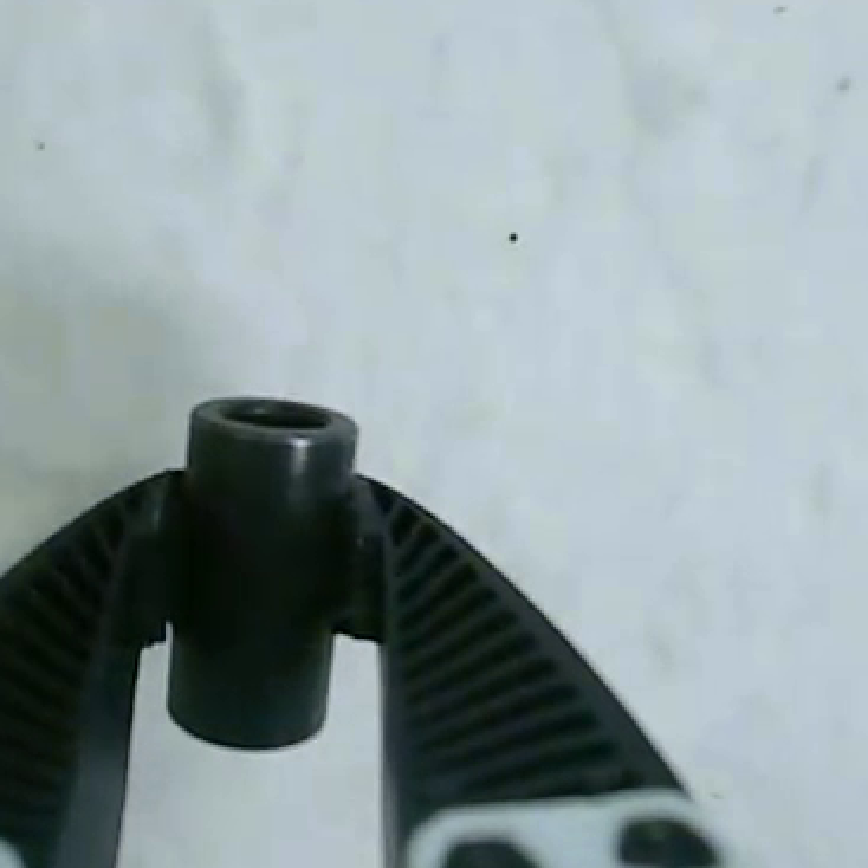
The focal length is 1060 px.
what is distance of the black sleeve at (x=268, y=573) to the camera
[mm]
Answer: 119 millimetres.
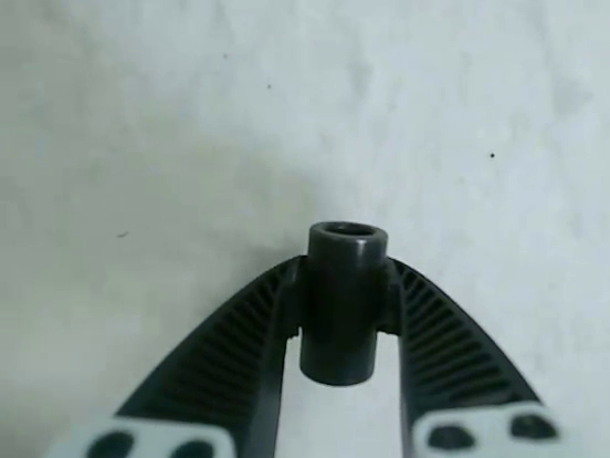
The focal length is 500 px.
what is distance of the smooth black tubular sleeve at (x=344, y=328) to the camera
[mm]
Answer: 120 millimetres.
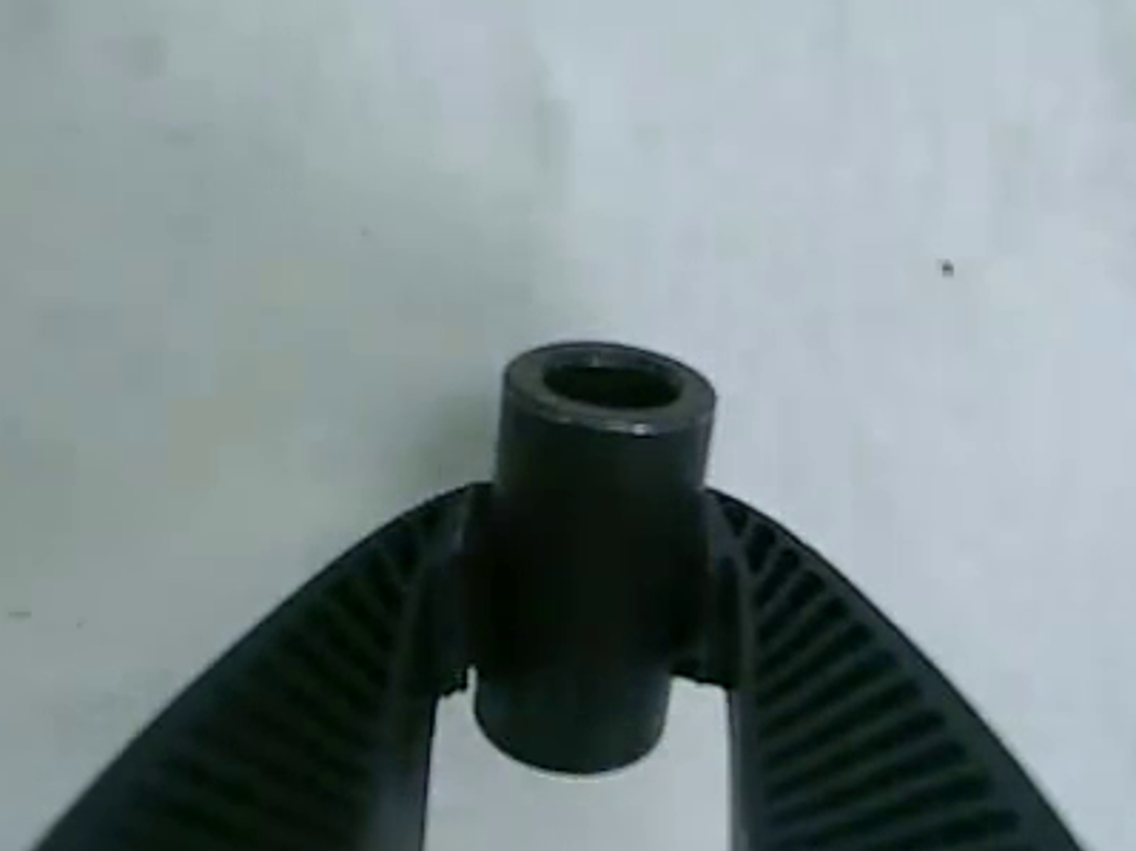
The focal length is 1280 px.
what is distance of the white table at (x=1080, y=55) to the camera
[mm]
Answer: 129 millimetres.
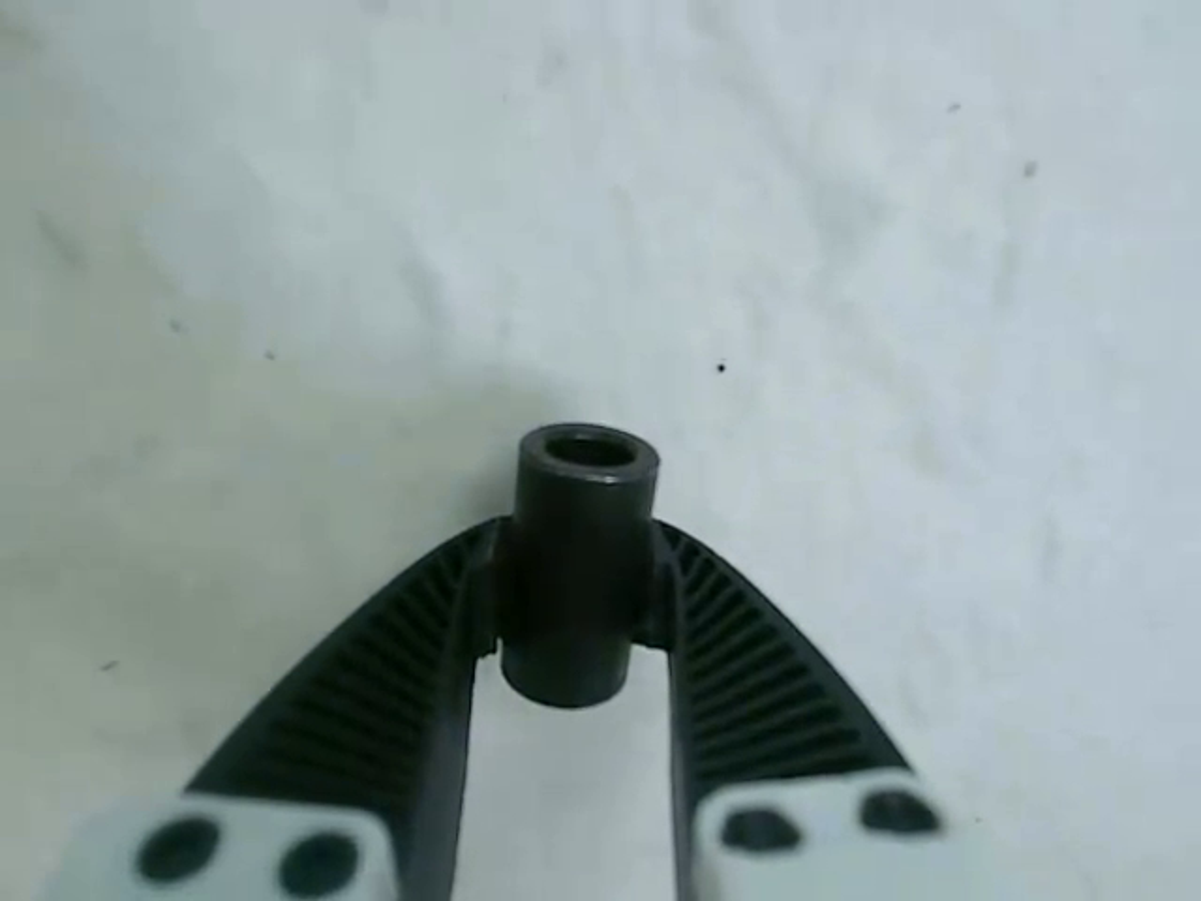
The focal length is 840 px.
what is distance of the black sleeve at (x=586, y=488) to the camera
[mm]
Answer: 110 millimetres.
